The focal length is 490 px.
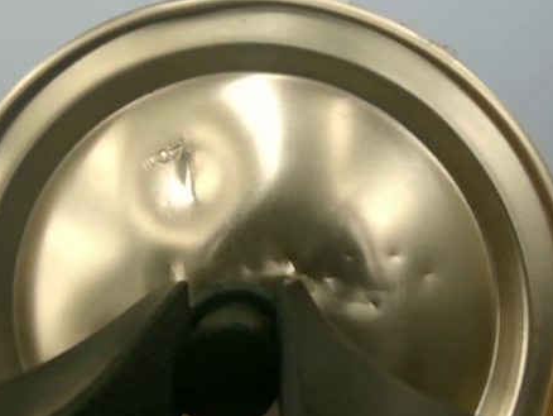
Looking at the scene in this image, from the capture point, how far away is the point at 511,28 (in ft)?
1.325

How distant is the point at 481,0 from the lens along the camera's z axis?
404mm

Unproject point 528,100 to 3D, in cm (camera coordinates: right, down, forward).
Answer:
(21.4, -9.1, 40.7)

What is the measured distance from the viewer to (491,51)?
1.338 ft

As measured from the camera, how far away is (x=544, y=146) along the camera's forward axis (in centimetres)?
42.0

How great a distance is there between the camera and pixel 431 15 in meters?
0.410

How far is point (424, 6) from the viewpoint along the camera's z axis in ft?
1.344

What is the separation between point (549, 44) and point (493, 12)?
5.6 cm

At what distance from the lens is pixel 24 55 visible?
0.447 m

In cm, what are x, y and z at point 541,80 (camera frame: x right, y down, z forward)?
(22.5, -10.8, 40.4)

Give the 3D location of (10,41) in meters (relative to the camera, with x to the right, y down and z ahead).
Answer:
(-0.245, -0.154, 0.446)

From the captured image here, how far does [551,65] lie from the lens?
1.325 ft

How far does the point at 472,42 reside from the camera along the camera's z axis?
409 mm
